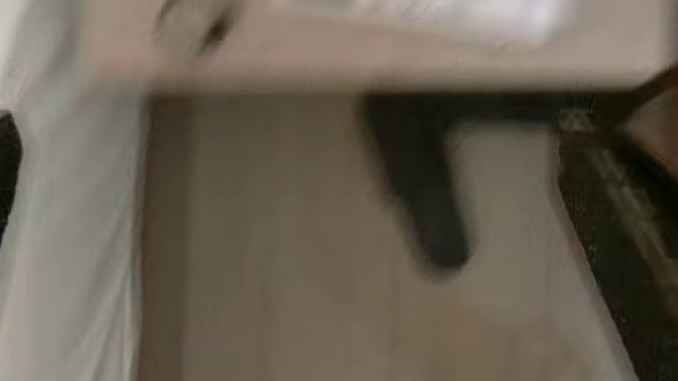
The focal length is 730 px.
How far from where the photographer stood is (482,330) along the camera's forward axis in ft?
3.473

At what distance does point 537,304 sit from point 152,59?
0.662m

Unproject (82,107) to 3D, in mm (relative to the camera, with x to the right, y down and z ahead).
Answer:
(-257, -82, 698)

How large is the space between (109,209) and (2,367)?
0.194 metres

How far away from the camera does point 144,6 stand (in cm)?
61.6

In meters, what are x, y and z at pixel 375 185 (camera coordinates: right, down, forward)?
(0.046, -0.008, 1.070)

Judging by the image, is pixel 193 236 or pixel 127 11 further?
pixel 193 236

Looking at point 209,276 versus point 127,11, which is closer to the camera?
point 127,11

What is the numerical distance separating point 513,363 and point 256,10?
2.201ft

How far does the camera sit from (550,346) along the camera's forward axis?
1.047 metres

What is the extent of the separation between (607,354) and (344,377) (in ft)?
1.162

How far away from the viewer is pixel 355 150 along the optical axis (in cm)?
107.7

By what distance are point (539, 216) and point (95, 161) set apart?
0.611 m

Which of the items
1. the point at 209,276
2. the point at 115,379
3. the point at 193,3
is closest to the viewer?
the point at 193,3

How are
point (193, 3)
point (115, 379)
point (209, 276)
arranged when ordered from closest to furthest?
point (193, 3) < point (115, 379) < point (209, 276)

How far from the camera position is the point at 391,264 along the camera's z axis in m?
1.071

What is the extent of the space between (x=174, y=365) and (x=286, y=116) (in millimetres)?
426

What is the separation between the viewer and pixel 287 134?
3.579ft

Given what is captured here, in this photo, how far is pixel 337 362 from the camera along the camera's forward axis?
42.70 inches

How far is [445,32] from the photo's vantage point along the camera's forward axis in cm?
57.1

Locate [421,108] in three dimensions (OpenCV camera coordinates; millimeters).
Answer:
(106, -113, 1023)

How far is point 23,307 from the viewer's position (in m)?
0.637
